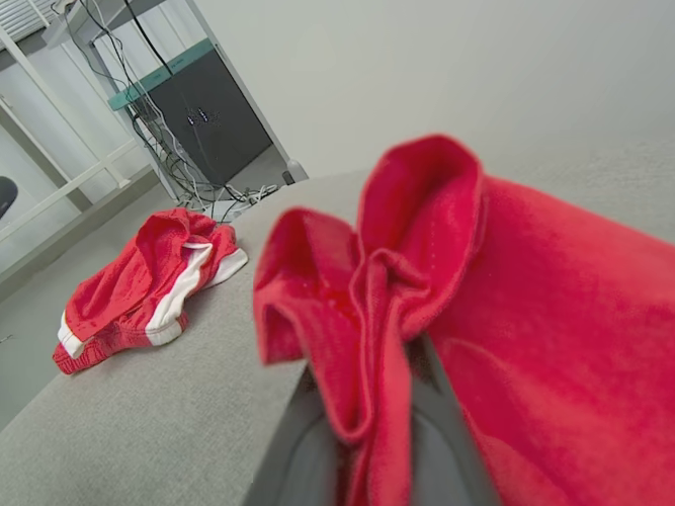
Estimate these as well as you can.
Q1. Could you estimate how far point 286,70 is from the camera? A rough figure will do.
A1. 93cm

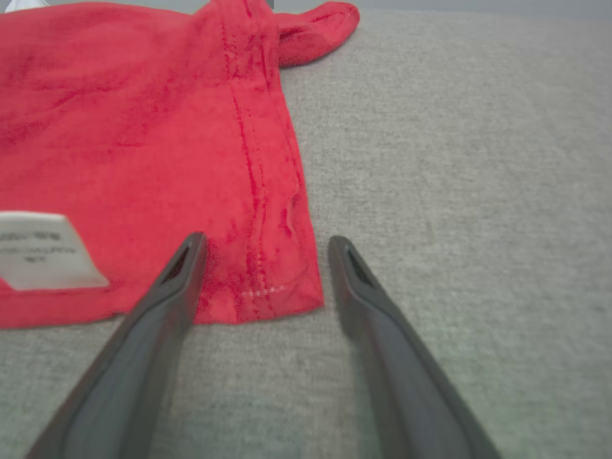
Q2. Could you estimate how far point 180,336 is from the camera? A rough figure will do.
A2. 8cm

